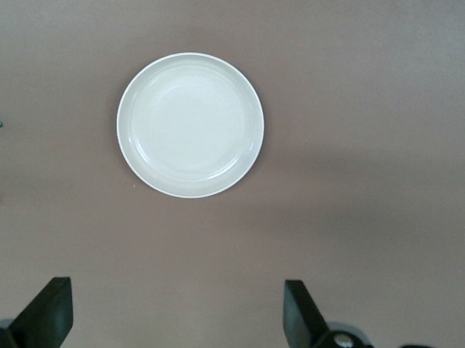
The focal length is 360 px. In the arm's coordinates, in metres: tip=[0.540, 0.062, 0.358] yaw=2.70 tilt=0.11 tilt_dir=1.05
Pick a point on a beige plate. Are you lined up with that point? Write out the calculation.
Beige plate: at (190, 126)
Going straight down, the gripper lands at: (196, 141)
Gap right in the picture ~ -0.008 m
Gap up in the picture ~ 0.021 m
Picture right, in the arm's axes = (cos(yaw), sin(yaw)) = (cos(2.70), sin(2.70)) = (-0.904, 0.427)
Picture up, in the arm's axes = (-sin(yaw), cos(yaw)) = (-0.427, -0.904)
Move = gap right * picture right + gap up * picture up = -0.008 * (-0.904, 0.427) + 0.021 * (-0.427, -0.904) = (-0.002, -0.022) m
Goal = tip + move = (0.540, 0.062) + (-0.002, -0.022) = (0.538, 0.040) m
Distance to move = sqrt((-0.002)**2 + (-0.022)**2) = 0.022 m
Lined up (within 0.02 m)? 0.022 >= 0.02, so no
